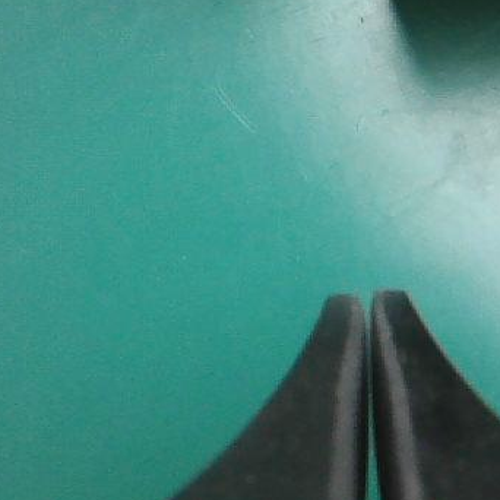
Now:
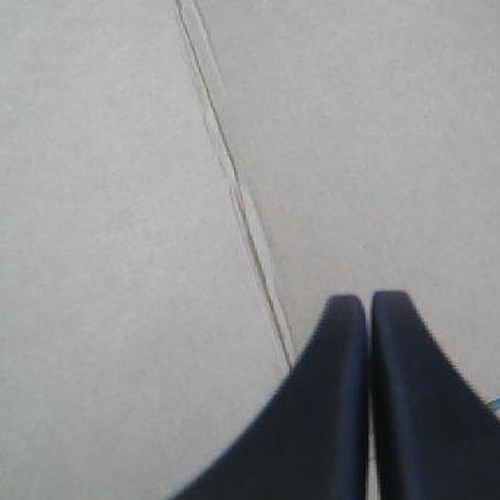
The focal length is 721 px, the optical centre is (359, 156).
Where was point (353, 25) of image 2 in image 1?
out of view
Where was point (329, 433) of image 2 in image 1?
on the gripper
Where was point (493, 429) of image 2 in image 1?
on the gripper
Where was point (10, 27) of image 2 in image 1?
out of view
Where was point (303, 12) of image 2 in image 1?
out of view
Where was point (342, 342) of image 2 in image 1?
on the gripper
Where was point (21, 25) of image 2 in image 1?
out of view
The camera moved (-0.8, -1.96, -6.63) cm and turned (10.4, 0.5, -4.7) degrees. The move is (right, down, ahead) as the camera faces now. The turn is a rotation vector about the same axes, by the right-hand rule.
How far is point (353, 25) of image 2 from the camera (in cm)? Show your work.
Match in image 1: out of view, so can't triangulate
Depth by eye ≈ 32.0 cm
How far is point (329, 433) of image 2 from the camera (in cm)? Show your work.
Match in image 1: it moves with the camera, so can't triangulate
Depth by eye ≈ 7.7 cm
